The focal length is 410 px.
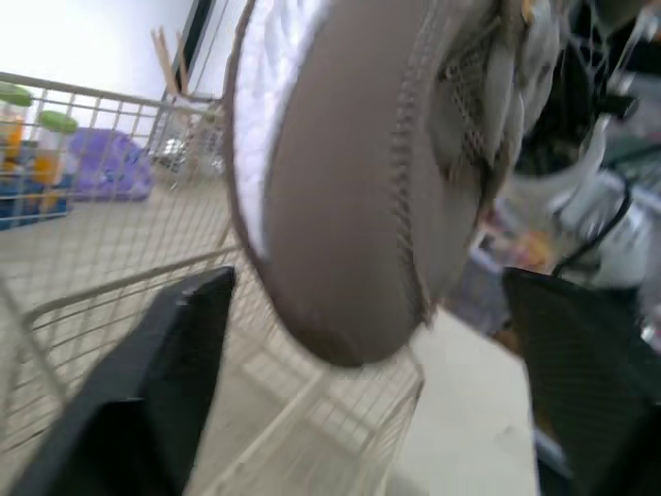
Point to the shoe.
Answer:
(351, 175)

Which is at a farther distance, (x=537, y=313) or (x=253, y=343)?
(x=253, y=343)

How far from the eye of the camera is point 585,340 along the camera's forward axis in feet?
0.233

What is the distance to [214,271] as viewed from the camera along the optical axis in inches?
3.75

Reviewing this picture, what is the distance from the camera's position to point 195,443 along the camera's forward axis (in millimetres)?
75

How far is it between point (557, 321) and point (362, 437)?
1.196ft

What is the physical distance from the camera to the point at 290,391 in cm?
39.7

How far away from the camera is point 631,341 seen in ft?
0.220

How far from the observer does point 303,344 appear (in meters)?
0.083

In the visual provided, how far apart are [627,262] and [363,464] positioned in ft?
0.914

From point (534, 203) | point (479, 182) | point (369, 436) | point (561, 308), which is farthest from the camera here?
point (369, 436)

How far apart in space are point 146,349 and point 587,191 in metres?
0.292

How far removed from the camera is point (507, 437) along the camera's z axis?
526 millimetres

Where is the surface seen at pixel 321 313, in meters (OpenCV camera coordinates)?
(-0.002, 0.013, 0.079)

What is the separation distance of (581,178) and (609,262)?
102 millimetres

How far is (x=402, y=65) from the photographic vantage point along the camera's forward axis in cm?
8.1

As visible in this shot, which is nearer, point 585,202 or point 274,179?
point 274,179

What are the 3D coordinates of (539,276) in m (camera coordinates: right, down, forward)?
(0.047, 0.006, 0.091)
